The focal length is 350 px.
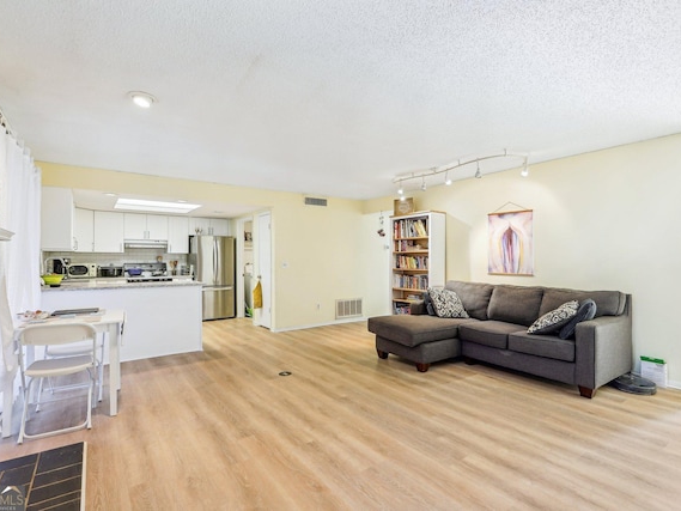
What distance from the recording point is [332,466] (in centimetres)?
217

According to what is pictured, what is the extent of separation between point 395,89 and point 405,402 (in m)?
2.54

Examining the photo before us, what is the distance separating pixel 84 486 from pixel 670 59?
416 cm

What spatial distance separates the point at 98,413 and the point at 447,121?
150 inches

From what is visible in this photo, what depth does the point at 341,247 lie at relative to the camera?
269 inches

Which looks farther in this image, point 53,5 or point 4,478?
point 4,478

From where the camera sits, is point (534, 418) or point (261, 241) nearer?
point (534, 418)

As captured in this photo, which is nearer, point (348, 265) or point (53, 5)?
point (53, 5)

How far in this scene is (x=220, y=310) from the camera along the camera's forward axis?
7.24 metres

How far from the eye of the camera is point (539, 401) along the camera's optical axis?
316 cm

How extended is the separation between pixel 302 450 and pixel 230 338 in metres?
3.56

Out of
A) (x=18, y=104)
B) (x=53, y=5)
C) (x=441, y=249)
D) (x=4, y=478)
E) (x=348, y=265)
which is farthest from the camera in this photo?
(x=348, y=265)

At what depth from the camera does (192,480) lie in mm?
2023

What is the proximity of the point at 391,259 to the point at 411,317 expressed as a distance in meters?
1.55

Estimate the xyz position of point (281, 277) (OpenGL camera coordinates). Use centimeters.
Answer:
(-101, -37, -603)

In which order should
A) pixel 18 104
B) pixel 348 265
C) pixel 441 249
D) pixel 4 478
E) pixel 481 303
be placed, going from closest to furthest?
1. pixel 4 478
2. pixel 18 104
3. pixel 481 303
4. pixel 441 249
5. pixel 348 265

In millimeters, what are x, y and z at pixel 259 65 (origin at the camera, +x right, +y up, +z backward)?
(-500, 1164, -2156)

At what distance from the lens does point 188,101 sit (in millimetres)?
2617

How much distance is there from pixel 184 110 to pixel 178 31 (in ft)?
3.37

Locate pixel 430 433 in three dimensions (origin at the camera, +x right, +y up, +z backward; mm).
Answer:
(644, -1286, -2573)

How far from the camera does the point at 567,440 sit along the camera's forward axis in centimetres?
248

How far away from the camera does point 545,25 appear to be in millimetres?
1828

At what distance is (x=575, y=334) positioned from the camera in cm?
334
